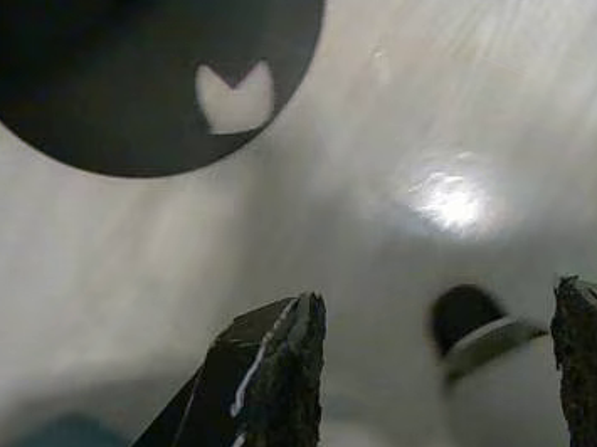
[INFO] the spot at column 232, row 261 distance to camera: 67.2 cm.
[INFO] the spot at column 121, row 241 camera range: 68.5 cm.
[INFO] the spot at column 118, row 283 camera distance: 68.9 cm.
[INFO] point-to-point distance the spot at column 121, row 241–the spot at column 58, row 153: 10.1 cm.
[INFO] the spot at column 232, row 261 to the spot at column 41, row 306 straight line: 19.6 cm.
